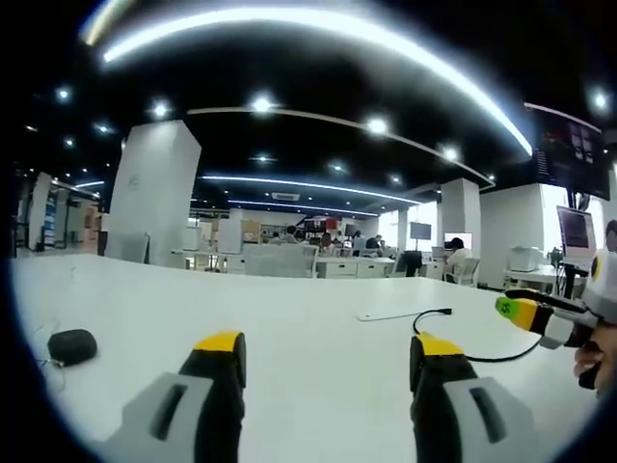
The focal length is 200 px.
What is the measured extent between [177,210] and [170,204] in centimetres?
26.2

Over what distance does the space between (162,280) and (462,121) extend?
146.55 inches

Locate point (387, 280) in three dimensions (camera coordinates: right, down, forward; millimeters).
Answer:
(359, 242, 1104)

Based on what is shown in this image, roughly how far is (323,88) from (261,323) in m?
2.729

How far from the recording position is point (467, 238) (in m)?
3.395

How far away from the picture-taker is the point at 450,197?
401.7 cm

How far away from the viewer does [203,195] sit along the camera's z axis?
5.049 metres

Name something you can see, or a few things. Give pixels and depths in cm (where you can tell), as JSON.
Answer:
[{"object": "dark puck", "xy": [71, 343]}, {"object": "black cable", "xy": [444, 312]}, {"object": "white desk", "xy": [289, 319], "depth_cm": 45.6}]

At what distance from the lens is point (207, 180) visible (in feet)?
15.804

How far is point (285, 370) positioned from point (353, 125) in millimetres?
2984

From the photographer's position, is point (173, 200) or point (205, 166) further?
point (205, 166)

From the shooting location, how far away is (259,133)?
325.7cm

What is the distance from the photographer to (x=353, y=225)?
560.8 cm

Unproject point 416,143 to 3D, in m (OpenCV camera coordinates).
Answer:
(1.526, -1.549, 2.840)

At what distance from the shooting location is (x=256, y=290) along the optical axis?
70.2cm

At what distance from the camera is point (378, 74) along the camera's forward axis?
1.771 m

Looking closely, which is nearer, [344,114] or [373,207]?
[344,114]

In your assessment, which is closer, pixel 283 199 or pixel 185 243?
pixel 185 243
